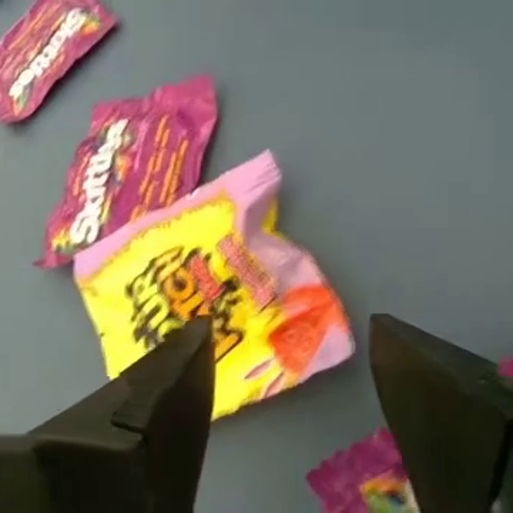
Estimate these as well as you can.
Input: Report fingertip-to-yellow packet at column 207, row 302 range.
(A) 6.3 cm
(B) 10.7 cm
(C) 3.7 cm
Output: (C) 3.7 cm
